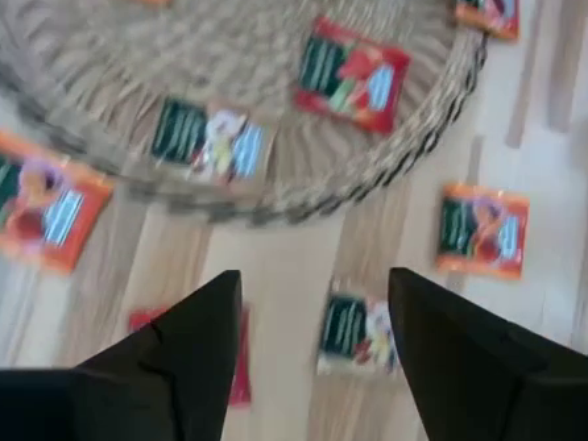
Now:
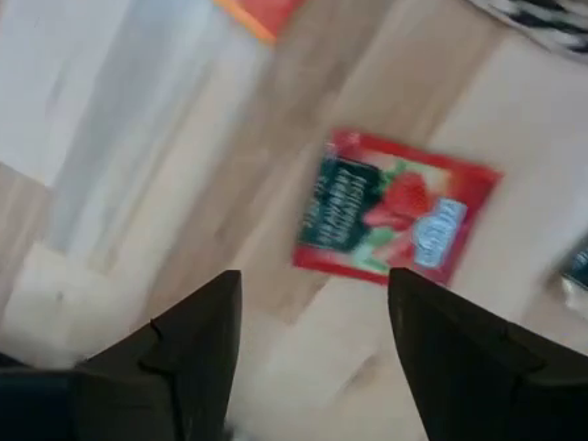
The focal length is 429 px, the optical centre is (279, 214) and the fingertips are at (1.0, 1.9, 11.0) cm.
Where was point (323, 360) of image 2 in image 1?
out of view
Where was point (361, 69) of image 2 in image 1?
[134, 271]
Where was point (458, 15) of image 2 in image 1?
[180, 225]
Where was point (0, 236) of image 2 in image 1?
out of view
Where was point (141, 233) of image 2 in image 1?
out of view
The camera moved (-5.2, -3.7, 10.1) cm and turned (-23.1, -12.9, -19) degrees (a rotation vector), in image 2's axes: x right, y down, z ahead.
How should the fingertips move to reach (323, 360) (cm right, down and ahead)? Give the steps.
Match in image 1: out of view, so can't triangulate
Estimated depth ≈ 21.9 cm
Right of the camera = (x - centre x) × depth / focal length = (323 - 279) × 21.9 / 429 = 2.2 cm
Down from the camera = (y - centre y) × depth / focal length = (360 - 214) × 21.9 / 429 = 7.5 cm
Offset = (right, down, depth) - fingertips = (2.2, 7.5, 21.9) - (1.0, 1.9, 11.0) = (1.2, 5.6, 10.9) cm
Between the fingers? no
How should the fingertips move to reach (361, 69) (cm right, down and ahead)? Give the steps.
Match in image 1: (134, 271)
Lens distortion: small
Without the rotation = (134, 271) rotated by (23.1, 12.9, 19) degrees = (249, 64)
Disparity in x = 249 - 361 = -112 px
Pixels from centre = 249 - 279 = -30 px
Depth = (focal length × move right - pixels from centre × move ahead) / disparity = (429 × (-5.2) - (-30) × 10.1) / (-112) = (-2230.8 - (-303)) / (-112) = -1927.8 / (-112) = 17.2 cm
Right of the camera = (x - centre x) × depth / focal length = (361 - 279) × 17.2 / 429 = 3.3 cm
Down from the camera = (y - centre y) × depth / focal length = (69 - 214) × 17.2 / 429 = -5.8 cm
Offset = (right, down, depth) - fingertips = (3.3, -5.8, 17.2) - (1.0, 1.9, 11.0) = (2.3, -7.7, 6.2) cm
Between the fingers? no
